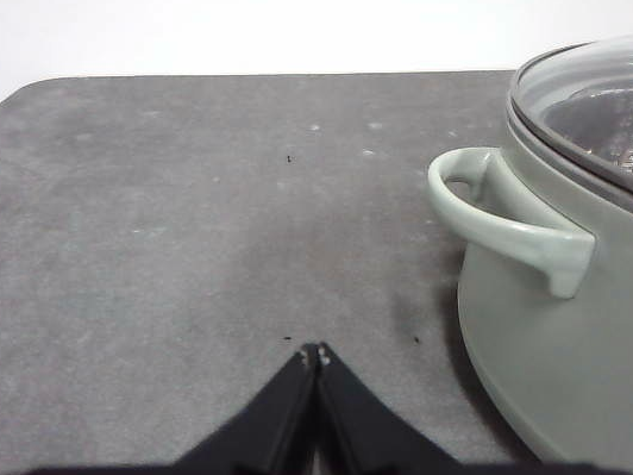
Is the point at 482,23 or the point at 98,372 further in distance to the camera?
the point at 482,23

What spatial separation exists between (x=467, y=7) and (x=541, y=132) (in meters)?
0.59

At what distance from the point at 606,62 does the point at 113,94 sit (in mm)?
564

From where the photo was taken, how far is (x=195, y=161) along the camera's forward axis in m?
0.51

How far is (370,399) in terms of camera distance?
9.9 cm

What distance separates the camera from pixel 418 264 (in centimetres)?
36.3

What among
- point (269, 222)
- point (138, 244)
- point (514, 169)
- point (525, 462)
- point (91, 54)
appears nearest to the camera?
point (514, 169)

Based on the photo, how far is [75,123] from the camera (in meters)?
0.59

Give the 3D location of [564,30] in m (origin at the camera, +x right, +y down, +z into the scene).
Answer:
(0.329, -0.275, 0.730)

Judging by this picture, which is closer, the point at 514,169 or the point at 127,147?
the point at 514,169

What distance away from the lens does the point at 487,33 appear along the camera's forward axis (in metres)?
0.73

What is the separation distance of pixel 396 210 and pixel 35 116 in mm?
433

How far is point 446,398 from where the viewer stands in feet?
0.88

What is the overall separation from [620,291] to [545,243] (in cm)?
2.6

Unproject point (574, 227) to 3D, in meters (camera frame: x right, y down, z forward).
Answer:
(0.082, -0.003, 0.174)

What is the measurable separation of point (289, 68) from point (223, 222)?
39.3 centimetres

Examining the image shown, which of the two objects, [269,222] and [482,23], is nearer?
[269,222]

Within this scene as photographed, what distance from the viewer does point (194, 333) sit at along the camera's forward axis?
306 millimetres

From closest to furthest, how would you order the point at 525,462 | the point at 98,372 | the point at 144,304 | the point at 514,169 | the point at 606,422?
the point at 606,422, the point at 514,169, the point at 525,462, the point at 98,372, the point at 144,304

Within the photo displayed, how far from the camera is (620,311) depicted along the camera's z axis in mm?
168

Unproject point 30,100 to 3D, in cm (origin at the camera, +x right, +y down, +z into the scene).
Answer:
(-34.2, -16.4, 65.3)

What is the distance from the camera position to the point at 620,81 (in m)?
0.28

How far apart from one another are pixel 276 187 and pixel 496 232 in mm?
303
